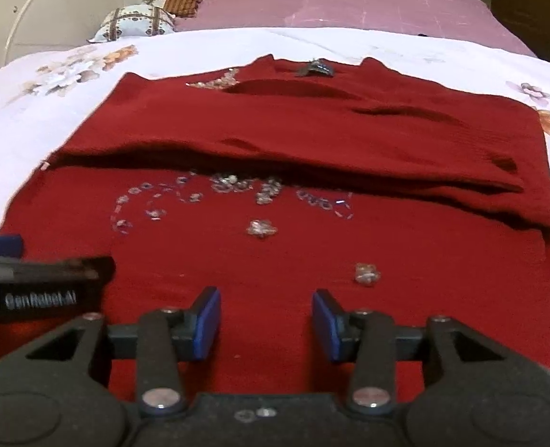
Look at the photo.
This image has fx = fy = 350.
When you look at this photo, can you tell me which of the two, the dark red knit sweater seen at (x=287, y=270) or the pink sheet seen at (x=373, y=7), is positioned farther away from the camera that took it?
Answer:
The pink sheet.
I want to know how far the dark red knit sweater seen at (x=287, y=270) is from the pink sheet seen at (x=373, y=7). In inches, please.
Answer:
57.3 inches.
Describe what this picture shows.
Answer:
A black gripper faces a partly folded red knit garment with beaded decorations, lying on a white floral cloth with a pink surface behind it.
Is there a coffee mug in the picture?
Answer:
No, there isn't.
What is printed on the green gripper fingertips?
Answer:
The gripper fingertips are blue, not green, and no printing is visible on them.
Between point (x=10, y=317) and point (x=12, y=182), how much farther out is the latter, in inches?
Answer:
6.9 inches.
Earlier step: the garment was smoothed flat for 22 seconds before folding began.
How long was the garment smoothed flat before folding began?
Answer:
22 seconds
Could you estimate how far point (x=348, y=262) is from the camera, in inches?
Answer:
7.6 inches.
